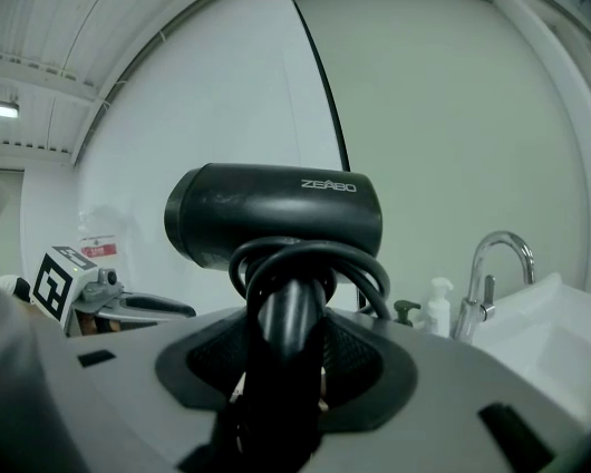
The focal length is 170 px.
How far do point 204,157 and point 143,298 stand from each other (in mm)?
488

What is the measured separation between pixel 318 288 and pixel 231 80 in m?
0.727

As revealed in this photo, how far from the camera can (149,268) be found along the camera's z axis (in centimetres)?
64.9

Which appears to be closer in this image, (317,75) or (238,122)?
(317,75)

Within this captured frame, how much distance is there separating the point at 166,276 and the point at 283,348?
0.764 m

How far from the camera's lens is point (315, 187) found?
0.098 m

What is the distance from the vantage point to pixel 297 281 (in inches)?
3.65

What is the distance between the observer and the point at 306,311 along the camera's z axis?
8.7 centimetres

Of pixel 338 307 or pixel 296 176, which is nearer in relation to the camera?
pixel 296 176

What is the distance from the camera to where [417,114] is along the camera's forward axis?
419mm

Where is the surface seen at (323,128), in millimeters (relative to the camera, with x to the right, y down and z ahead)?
(74, -269, 372)

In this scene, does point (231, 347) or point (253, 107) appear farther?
point (253, 107)

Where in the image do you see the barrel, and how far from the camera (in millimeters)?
(277, 214), 94 millimeters

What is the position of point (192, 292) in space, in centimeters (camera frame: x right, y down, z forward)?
(-38.4, 21.7, 55.5)

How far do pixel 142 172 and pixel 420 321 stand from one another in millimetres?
1211

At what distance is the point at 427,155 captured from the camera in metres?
0.429

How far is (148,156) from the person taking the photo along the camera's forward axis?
0.608 metres

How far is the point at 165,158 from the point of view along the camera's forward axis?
0.561 meters
